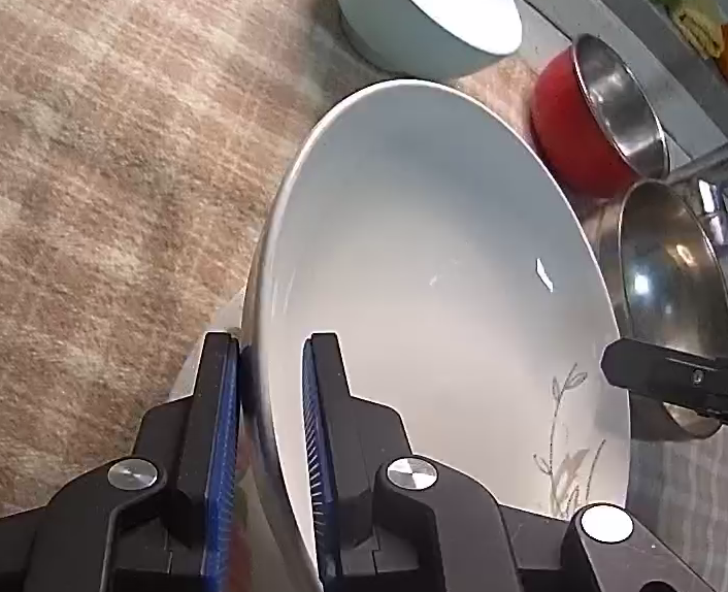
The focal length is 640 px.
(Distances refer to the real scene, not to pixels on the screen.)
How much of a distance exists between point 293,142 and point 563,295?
0.134 m

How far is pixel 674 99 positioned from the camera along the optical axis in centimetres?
59.8

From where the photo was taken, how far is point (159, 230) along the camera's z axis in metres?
0.226

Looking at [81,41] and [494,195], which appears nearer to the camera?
[494,195]

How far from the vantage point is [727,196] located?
70.6 centimetres

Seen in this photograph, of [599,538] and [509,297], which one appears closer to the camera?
[599,538]

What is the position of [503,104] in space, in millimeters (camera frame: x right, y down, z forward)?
(91, -118, 383)

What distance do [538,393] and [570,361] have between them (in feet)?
0.066

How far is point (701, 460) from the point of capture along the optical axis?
1.446 ft

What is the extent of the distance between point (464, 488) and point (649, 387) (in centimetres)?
16.5

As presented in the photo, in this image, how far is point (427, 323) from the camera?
180mm

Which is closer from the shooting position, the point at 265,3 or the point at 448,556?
the point at 448,556

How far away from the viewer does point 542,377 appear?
0.680 feet

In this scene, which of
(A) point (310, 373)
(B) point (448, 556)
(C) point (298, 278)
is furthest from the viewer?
(C) point (298, 278)

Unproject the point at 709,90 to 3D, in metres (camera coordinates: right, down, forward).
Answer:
(0.380, -0.200, 0.584)

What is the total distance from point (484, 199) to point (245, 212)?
0.334 feet

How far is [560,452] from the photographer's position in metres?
0.203

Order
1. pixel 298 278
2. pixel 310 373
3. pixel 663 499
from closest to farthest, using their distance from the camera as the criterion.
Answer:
pixel 310 373, pixel 298 278, pixel 663 499

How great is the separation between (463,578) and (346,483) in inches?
0.88

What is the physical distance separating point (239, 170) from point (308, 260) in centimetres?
11.5

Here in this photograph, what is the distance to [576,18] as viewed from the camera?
0.529 metres

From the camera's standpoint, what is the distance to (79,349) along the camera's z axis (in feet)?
0.652

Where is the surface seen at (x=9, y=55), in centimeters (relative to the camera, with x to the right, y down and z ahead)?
(-13.3, -8.8, 20.0)
